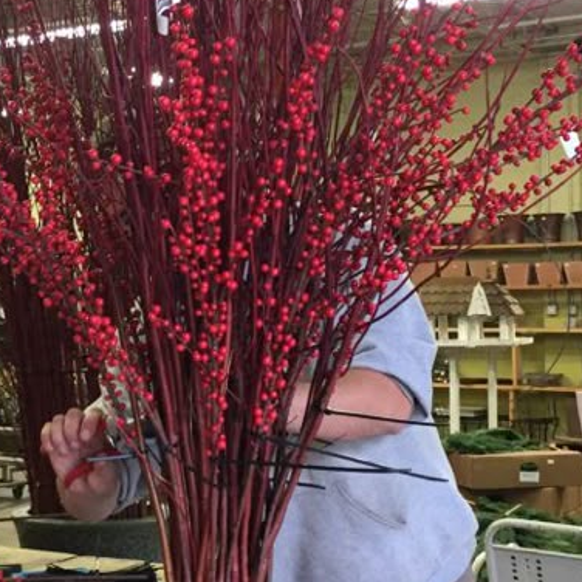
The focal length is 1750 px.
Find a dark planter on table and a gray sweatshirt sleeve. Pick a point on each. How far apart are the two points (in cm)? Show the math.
Dark planter on table: at (90, 536), depth ≈ 408.0 cm
Gray sweatshirt sleeve: at (401, 344), depth ≈ 298.5 cm
Offset across the image ≈ 75.5 cm
Depth offset = 408.0 − 298.5 = 109.5 cm
Distance = √(offset across the image² + depth offset²) = √(75.5² + 109.5²) = 133.0 cm
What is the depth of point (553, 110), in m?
2.45
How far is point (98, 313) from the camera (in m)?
2.57
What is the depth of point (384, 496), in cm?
325.9
